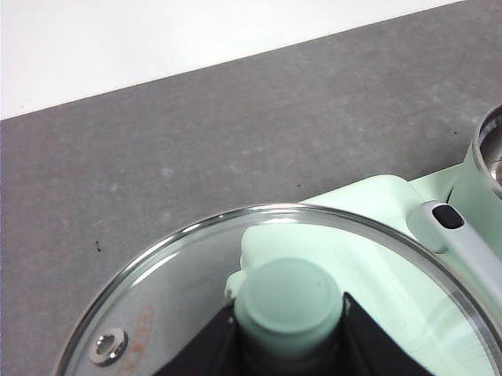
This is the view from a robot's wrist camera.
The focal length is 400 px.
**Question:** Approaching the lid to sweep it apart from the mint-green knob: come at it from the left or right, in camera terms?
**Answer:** right

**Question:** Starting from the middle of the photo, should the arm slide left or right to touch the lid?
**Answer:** left

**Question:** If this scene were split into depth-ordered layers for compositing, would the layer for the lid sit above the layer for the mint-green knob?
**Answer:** no

